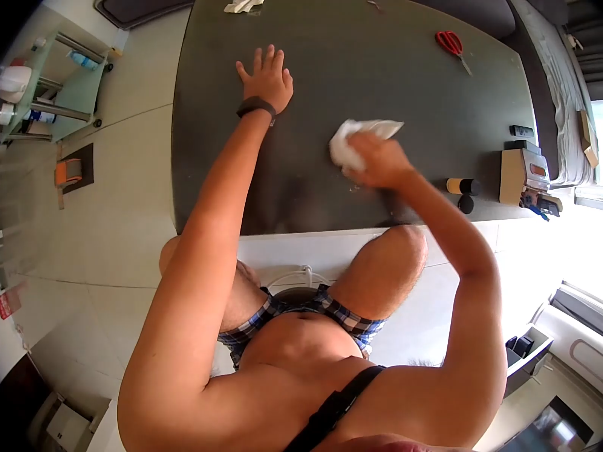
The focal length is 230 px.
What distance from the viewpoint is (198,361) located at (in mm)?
195

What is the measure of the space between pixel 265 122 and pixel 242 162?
0.11 m

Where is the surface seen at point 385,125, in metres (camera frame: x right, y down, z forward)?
(0.181, -0.221, 0.451)

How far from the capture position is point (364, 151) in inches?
16.22

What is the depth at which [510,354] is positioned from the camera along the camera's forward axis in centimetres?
88.5

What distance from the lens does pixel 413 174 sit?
391mm

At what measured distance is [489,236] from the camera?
967 mm

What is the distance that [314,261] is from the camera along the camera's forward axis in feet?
2.88

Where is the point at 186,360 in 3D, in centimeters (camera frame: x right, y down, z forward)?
(-11.7, 13.3, 18.1)

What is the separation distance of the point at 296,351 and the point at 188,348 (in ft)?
0.90

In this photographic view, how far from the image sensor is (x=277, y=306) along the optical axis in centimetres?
61.4

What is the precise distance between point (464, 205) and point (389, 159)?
0.28 meters

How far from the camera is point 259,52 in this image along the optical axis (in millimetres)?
398

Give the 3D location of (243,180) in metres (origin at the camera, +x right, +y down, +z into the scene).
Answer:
(-0.085, -0.066, 0.330)

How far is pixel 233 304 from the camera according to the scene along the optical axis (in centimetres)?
46.9

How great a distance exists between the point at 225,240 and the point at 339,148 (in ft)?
0.92

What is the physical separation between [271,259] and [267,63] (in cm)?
71.9

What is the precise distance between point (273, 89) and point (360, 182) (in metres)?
0.26
